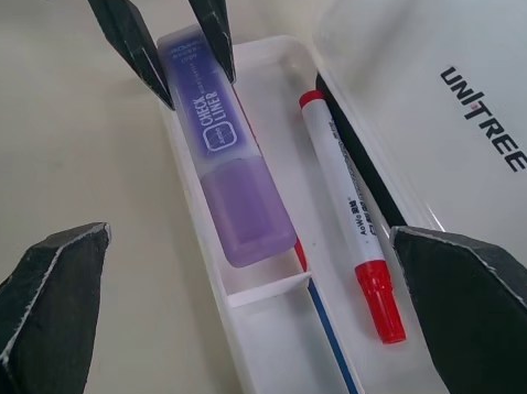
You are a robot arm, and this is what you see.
### What would you say the width of the red marker near (x=357, y=226) is?
1.3 centimeters

### need width of the purple marker near (x=249, y=215)
[A] 2.5 centimeters [B] 1.2 centimeters [C] 0.6 centimeters
[A]

### Which is nearer in depth, the red marker near (x=357, y=226) or the purple marker near (x=249, y=215)?
[A] the purple marker [B] the red marker
[A]

### Give the 3D distance separating the red marker near (x=357, y=226) and the purple marker near (x=249, y=215).
[A] 6.2 centimeters [B] 10.7 centimeters
[A]

